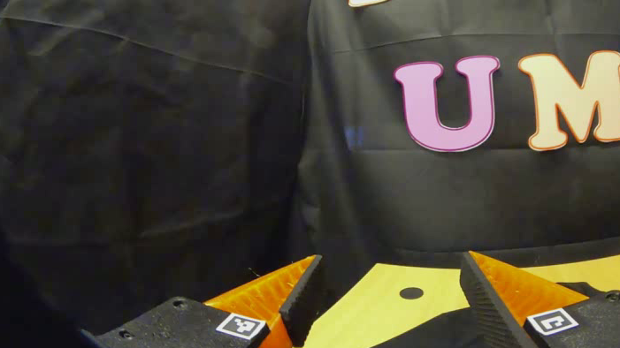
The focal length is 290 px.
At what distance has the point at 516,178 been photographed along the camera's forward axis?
602 millimetres

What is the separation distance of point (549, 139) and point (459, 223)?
1.237ft

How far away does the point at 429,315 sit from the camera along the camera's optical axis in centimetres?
43.3

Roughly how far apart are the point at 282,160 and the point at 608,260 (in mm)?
948

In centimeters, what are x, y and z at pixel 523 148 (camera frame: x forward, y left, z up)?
(57.7, -55.0, 5.3)

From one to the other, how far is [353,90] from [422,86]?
24.3 cm

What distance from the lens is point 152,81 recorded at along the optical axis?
0.462 metres

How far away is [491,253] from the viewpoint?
2.219 feet

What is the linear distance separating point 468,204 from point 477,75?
1.383 ft

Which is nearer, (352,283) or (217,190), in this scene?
(217,190)

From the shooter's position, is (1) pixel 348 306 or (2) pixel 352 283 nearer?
(1) pixel 348 306

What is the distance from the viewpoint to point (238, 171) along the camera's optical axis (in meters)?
0.696

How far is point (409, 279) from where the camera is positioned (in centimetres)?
58.6

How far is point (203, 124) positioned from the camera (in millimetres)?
590

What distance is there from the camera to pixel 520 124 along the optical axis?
569 mm

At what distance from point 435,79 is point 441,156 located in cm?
25.8

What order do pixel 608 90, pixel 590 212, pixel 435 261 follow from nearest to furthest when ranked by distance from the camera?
pixel 608 90
pixel 590 212
pixel 435 261

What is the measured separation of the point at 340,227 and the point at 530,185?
2.074ft

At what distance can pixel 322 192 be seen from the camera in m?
0.964

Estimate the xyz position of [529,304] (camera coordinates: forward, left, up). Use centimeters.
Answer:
(7.2, -7.4, -6.3)

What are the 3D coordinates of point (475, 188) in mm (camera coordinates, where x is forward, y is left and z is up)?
(681, -449, -63)

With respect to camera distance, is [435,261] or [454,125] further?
[435,261]

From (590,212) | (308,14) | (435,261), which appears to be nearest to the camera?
(590,212)
